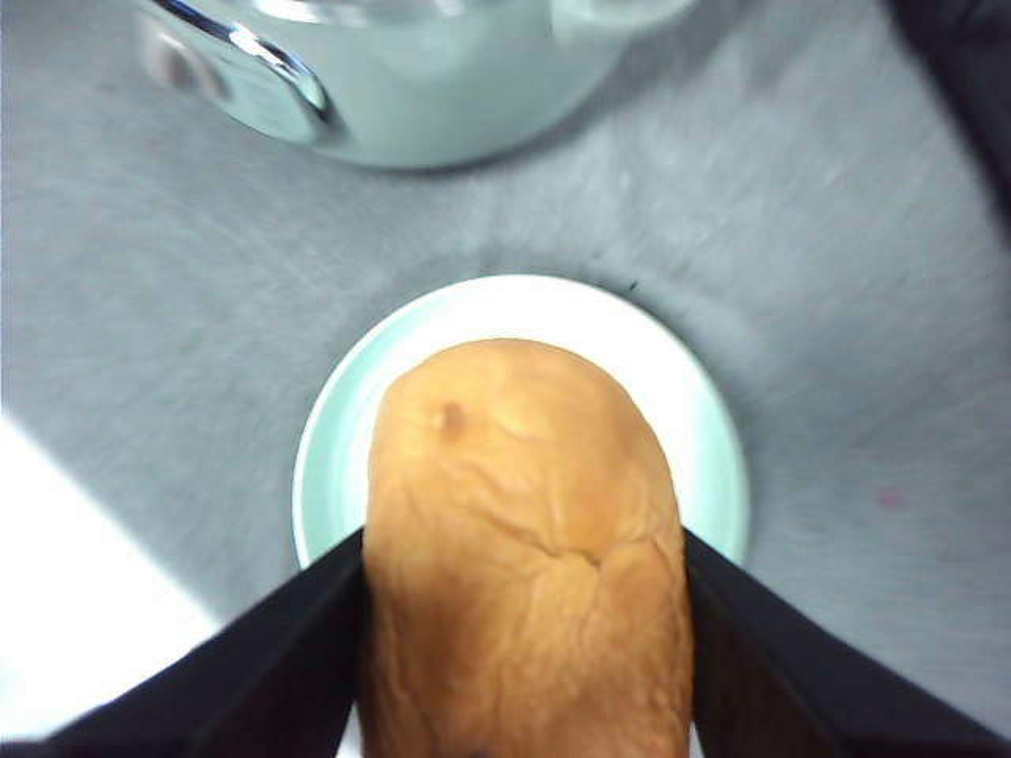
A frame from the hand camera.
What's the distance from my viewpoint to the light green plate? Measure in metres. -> 0.338 metres
